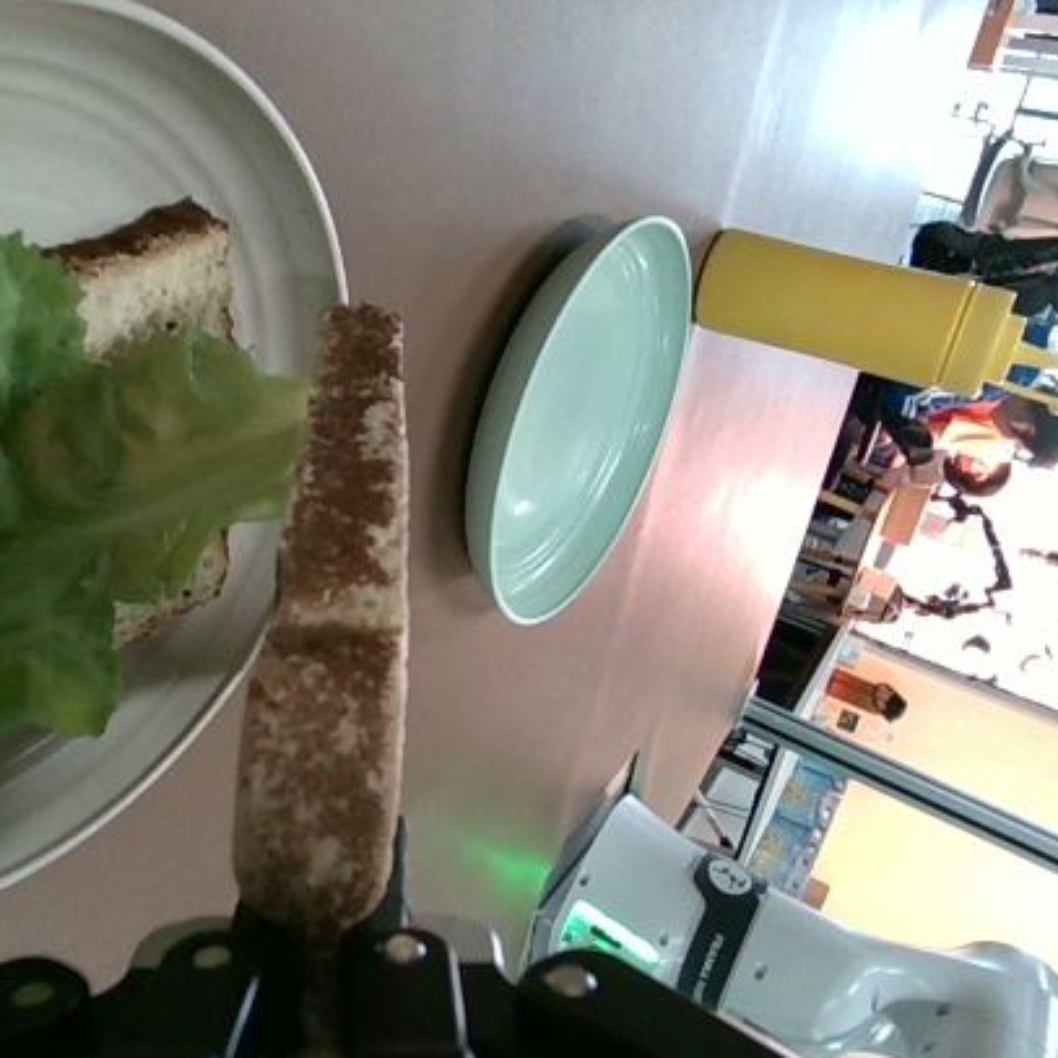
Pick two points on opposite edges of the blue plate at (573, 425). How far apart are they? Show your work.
Physical size ≈ 18.8 cm
Edge pixels: (502, 610), (650, 216)
Apparent size = √((650 - 502)² + (610 - 216)²) = 421 px
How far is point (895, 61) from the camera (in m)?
0.877
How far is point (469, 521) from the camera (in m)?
0.427
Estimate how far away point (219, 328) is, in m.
0.250
